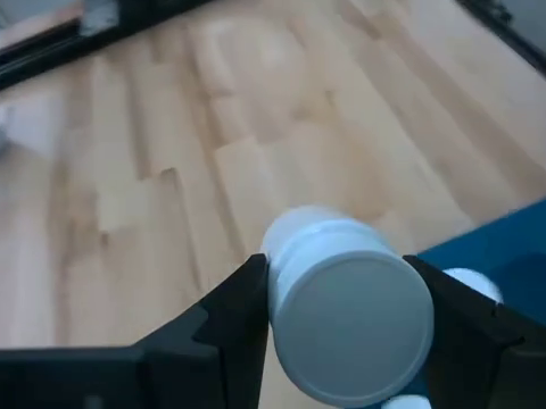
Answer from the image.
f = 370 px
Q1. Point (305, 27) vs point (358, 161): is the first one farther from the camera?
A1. Yes

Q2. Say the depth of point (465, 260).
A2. 0.252 m

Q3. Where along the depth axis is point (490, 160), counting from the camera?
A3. 0.300 m

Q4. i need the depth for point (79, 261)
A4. 0.369 m

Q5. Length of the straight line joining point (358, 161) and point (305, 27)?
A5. 0.228 m

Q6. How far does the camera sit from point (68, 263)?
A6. 0.372 m

